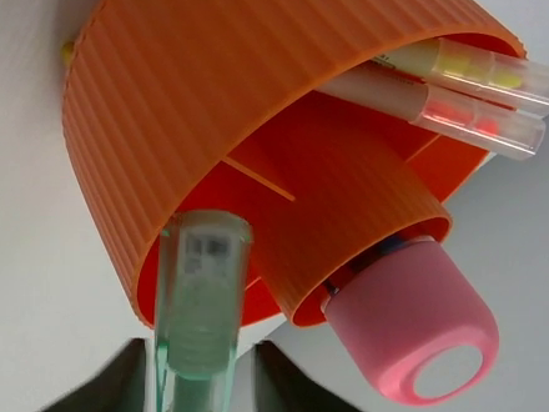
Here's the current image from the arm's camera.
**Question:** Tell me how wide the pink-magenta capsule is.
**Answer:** 4.0 cm or so.

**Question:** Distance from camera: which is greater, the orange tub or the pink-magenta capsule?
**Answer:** The pink-magenta capsule is the more distant one.

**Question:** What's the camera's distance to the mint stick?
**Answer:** It's roughly 11.8 cm from the lens.

